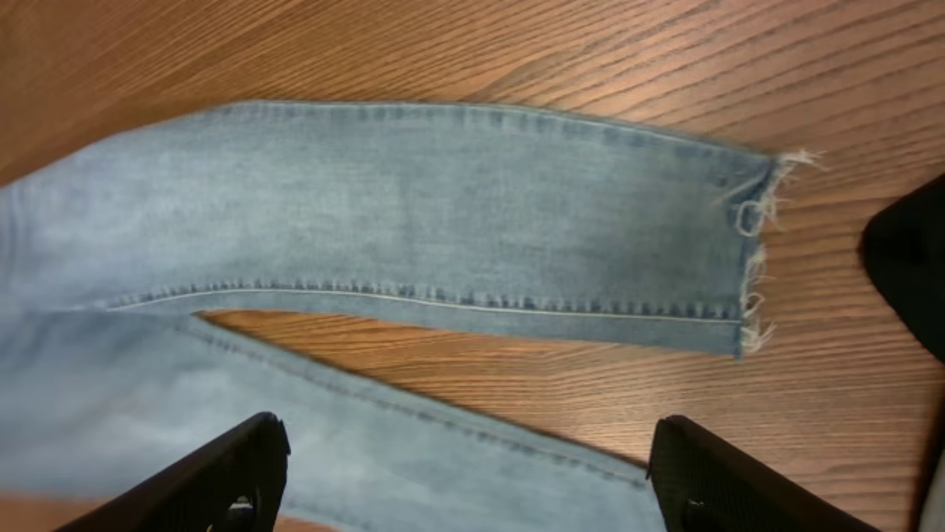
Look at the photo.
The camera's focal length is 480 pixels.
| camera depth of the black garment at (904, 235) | 244 mm |
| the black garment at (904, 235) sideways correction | 223 mm right |
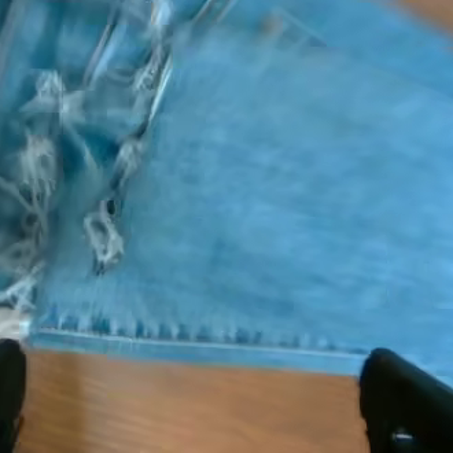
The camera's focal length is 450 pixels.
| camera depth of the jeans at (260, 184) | 235 mm |
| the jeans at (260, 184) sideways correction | 34 mm right |
